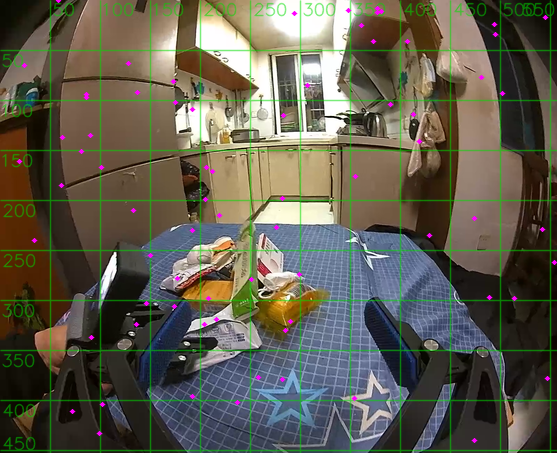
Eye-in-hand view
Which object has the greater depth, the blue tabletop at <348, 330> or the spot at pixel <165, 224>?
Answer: spot at pixel <165, 224>
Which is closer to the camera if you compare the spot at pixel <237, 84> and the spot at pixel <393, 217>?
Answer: spot at pixel <393, 217>
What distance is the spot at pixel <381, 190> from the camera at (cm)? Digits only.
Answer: 111.8
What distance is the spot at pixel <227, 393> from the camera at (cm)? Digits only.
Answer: 18.5
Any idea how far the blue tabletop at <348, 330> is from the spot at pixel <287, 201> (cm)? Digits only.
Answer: 260.8
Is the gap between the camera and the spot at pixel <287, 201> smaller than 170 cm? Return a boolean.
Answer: False
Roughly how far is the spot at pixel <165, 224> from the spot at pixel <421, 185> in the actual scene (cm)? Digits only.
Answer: 136.5
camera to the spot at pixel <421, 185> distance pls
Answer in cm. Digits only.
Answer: 103.2
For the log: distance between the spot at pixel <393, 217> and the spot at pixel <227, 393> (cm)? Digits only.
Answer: 126.0
